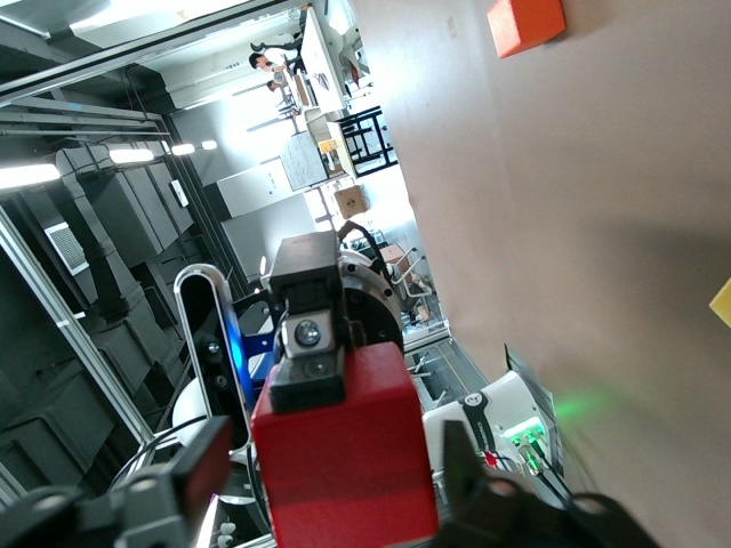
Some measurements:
Quick check: how far is the red block located at 343,457 from the spot at pixel 597,410? Don't use digits.
Answer:
twenty-four inches
Kindly provide the distance between the spot at pixel 571,196 and the spot at pixel 318,430. Don't use digits.
Answer:
nineteen inches
What distance is there between the spot at pixel 560,475 and the spot at pixel 541,105? Don't use digits.
Answer:
twenty-nine inches
Is it more than 9 inches from the camera to the spot at pixel 318,430?
Answer:
no
distance camera the red block located at 343,457
Don't use digits.
Answer:
six inches
Check: the spot at pixel 595,118 nearer than 30 inches to camera?
Answer:
yes
